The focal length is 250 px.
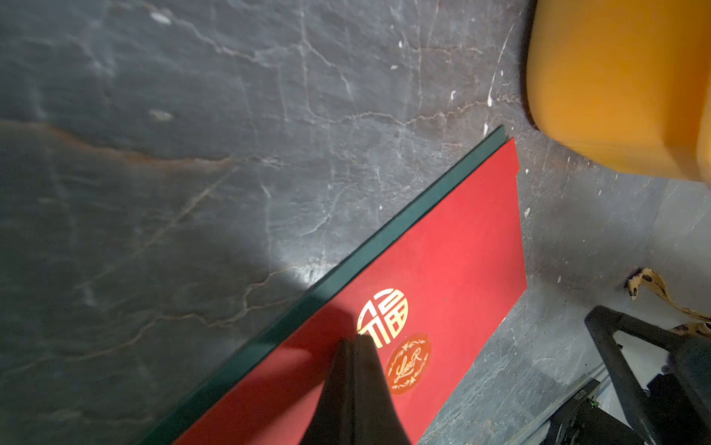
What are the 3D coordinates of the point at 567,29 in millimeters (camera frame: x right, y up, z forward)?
(93, 75, 108)

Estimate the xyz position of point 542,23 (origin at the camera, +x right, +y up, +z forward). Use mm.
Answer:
(89, 84, 117)

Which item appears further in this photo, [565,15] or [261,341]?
[565,15]

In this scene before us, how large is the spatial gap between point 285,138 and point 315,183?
15mm

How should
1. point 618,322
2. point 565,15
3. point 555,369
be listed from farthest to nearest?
point 555,369
point 618,322
point 565,15

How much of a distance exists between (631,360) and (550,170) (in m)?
0.115

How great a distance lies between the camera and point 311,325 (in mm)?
86

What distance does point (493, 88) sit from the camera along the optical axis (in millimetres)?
120

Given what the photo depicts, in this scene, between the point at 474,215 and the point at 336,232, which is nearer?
the point at 336,232

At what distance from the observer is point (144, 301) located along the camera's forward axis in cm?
6.0

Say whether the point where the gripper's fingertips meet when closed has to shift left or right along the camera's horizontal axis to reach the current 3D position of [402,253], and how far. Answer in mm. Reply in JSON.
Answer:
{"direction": "right", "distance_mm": 20}

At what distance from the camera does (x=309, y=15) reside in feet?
0.225

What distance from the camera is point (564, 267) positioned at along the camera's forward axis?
0.755ft

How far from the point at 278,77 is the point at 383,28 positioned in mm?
40

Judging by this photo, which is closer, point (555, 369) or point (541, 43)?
point (541, 43)

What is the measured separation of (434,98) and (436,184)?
3.3cm

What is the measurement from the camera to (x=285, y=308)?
0.265 ft

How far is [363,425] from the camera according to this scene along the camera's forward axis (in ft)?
0.197

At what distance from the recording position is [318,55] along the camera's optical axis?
72 mm

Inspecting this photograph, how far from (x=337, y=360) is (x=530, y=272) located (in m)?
0.173

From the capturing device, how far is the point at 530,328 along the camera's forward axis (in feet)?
0.684

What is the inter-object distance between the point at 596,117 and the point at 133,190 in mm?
180

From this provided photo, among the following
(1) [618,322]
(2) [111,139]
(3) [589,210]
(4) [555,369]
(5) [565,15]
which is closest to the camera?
(2) [111,139]

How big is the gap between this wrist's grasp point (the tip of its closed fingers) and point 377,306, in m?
0.019

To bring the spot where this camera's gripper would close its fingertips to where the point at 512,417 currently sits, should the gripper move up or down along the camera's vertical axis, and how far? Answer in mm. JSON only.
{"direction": "down", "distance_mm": 123}

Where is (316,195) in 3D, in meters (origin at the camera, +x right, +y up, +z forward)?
(-0.012, 0.005, 0.080)

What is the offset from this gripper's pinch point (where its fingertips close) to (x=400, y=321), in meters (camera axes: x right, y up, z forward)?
(0.020, 0.005, 0.016)
